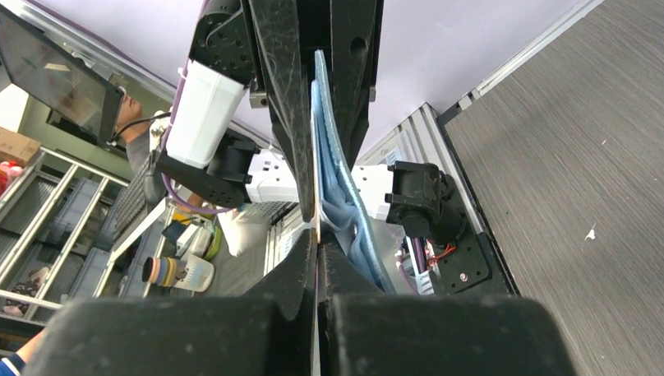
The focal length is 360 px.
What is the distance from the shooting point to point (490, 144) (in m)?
0.576

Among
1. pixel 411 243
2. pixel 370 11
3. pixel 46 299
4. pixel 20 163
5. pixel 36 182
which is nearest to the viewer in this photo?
pixel 370 11

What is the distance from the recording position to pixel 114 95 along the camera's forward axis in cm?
52.7

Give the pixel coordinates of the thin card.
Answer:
(315,190)

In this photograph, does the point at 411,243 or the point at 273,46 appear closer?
the point at 273,46

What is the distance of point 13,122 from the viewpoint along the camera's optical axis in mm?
3405

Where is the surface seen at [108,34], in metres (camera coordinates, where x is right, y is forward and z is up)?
(-0.390, 0.611, 0.269)

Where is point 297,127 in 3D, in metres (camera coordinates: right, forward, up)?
(-0.016, 0.167, 0.028)

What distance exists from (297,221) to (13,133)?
3819 millimetres

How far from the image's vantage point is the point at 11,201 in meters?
3.196

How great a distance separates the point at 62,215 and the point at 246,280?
2.122 meters

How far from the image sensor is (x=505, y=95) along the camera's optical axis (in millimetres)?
597

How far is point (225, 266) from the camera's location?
3437 millimetres

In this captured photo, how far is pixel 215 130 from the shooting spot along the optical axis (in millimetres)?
381

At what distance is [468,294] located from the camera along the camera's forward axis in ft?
1.583

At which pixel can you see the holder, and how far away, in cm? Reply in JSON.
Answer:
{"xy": [341, 197], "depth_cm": 14.4}

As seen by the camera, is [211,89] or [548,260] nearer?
[211,89]

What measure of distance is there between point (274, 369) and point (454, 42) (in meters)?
0.719

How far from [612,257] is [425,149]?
363 millimetres
